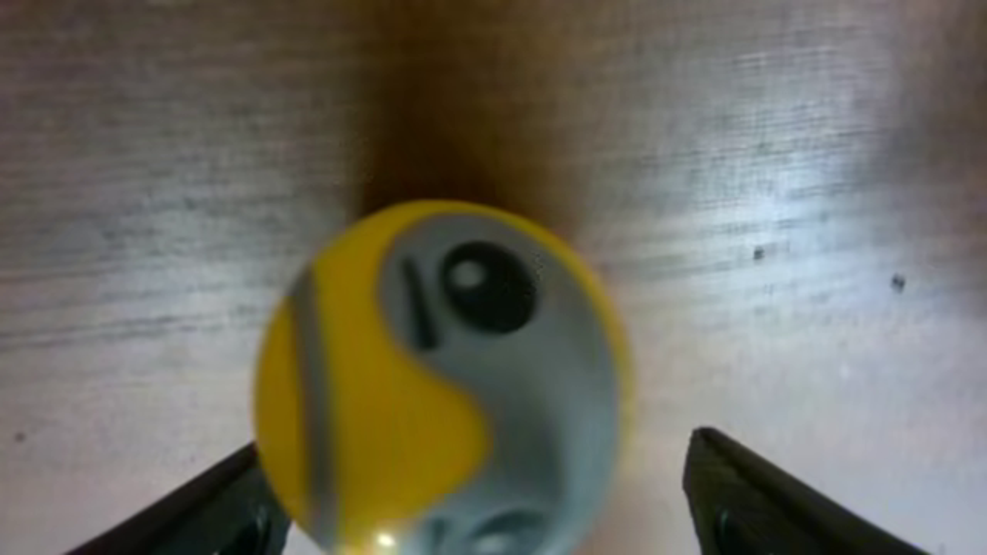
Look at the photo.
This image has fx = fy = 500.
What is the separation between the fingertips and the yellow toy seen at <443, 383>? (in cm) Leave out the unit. 3.7
